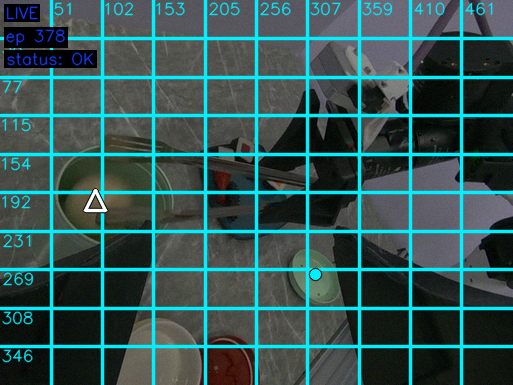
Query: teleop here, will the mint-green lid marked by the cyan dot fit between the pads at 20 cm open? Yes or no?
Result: yes
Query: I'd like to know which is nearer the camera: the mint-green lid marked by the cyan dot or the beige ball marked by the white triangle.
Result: beige ball
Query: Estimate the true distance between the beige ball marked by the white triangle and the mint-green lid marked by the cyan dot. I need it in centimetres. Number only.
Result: 45.4
